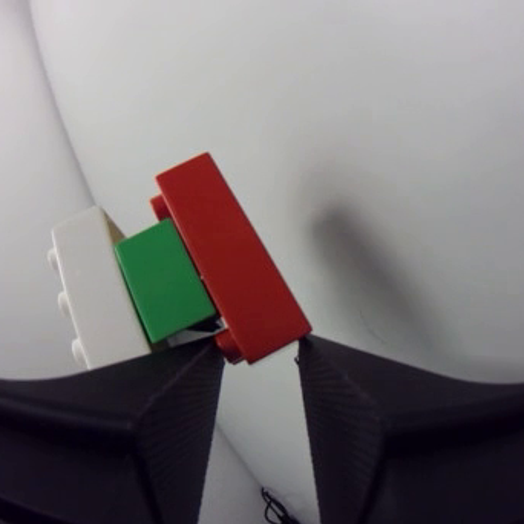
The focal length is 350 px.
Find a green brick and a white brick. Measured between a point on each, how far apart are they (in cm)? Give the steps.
Green brick: pixel (166, 281), depth ≈ 9.7 cm
White brick: pixel (95, 284), depth ≈ 9.6 cm
Offset across the image ≈ 2.2 cm
Depth offset = 9.7 - 9.6 = 0.1 cm
Straight-line distance = √(offset across the image² + depth offset²) = √(2.2² + 0.1²) = 2.2 cm
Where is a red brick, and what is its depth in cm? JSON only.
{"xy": [230, 261], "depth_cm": 9.9}
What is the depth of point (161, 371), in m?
0.07
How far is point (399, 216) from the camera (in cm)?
11.0
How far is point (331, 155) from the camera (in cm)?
12.2
